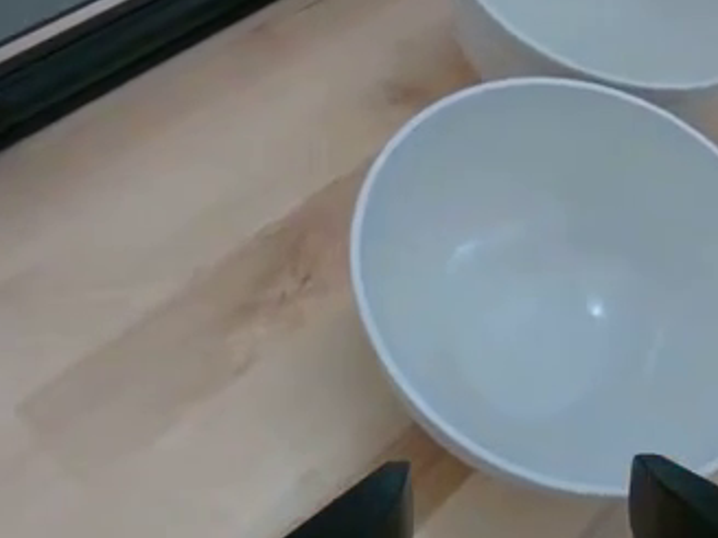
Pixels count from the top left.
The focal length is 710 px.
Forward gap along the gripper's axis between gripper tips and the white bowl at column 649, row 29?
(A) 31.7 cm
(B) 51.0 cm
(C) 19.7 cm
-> (A) 31.7 cm
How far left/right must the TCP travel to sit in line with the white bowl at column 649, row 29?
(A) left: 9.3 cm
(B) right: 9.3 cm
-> (B) right: 9.3 cm
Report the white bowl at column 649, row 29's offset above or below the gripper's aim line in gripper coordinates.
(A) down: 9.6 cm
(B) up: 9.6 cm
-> (B) up: 9.6 cm
